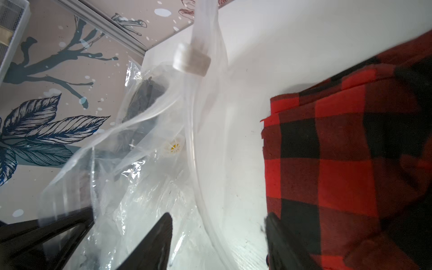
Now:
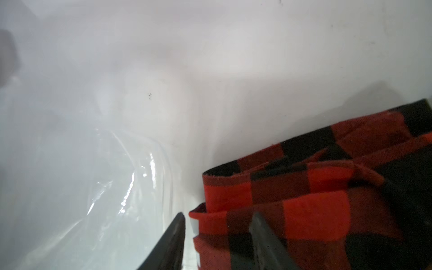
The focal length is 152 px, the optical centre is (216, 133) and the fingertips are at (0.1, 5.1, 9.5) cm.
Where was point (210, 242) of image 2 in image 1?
[270, 130]
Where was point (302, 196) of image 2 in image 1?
[333, 94]
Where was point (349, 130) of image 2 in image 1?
[395, 54]
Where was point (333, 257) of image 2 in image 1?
[348, 122]
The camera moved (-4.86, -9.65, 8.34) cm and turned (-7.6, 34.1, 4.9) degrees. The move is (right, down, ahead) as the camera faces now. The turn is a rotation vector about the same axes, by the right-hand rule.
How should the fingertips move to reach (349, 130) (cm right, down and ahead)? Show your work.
Same point in image 1: (395, 54)
Lens distortion: small
Without the rotation = (395, 54) rotated by (7.6, -34.1, -4.9) degrees = (258, 51)
Disparity in x = 258 - 349 = -91 px
Pixels from centre = 258 - 216 = 42 px
Depth = (focal length * move right - pixels from centre * move ahead) / disparity = (152 * (-4.86) - 42 * 8.34) / (-91) = (-738.72 - 350.28) / (-91) = -1089 / (-91) = 12.0 cm
Right of the camera = (x - centre x) * depth / focal length = (349 - 216) * 12.0 / 152 = 10.5 cm
Down from the camera = (y - centre y) * depth / focal length = (130 - 133) * 12.0 / 152 = -0.2 cm
Offset = (right, down, depth) - fingertips = (10.5, -0.2, 12.0) - (0.1, 5.1, 9.5) = (10.4, -5.3, 2.5) cm
If I closed now, would that point be between the fingertips? no
